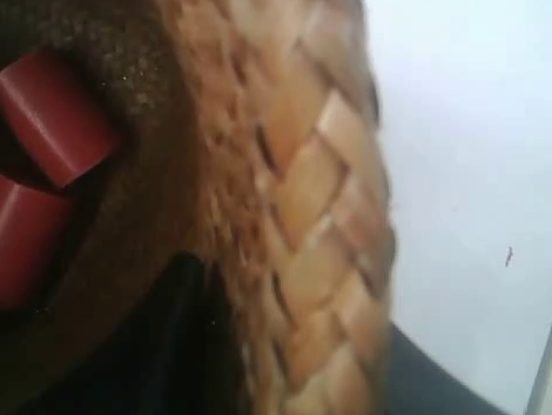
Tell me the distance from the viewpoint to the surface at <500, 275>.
about 0.388 m

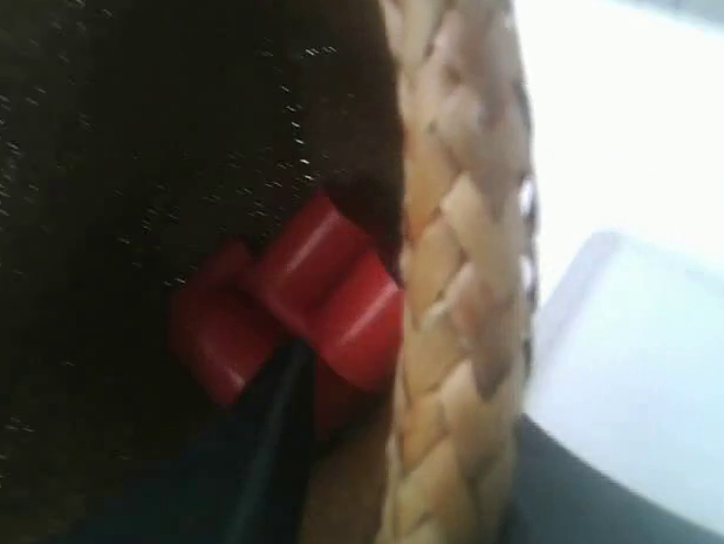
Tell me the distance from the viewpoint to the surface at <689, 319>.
about 0.445 m

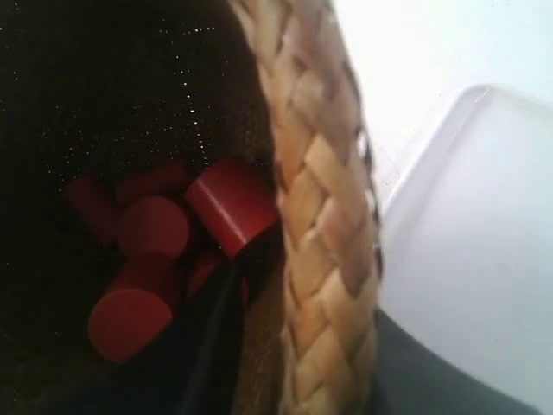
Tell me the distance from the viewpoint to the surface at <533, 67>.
about 0.396 m

